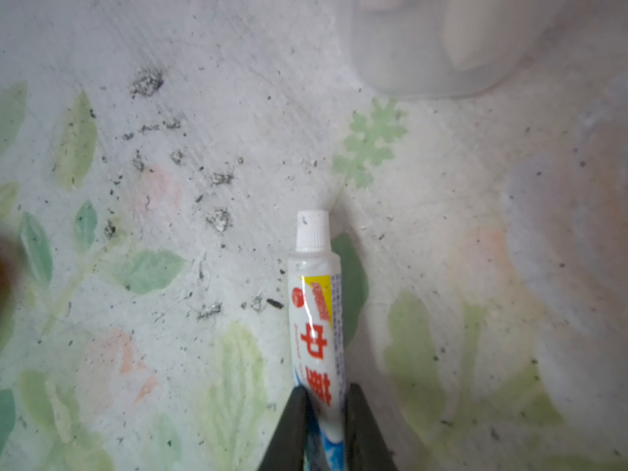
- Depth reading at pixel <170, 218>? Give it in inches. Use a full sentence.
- From the viewpoint of this photo, pixel <170, 218> is 4.7 inches away.
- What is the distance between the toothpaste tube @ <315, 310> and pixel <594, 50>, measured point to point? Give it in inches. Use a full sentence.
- The Euclidean distance from the toothpaste tube @ <315, 310> to pixel <594, 50> measures 4.9 inches.
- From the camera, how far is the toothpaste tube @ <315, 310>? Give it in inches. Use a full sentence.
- The toothpaste tube @ <315, 310> has a depth from the camera of 3.3 inches.
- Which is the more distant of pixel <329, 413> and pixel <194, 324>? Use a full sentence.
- Of pixel <329, 413> and pixel <194, 324>, the more distant from the viewpoint is pixel <194, 324>.
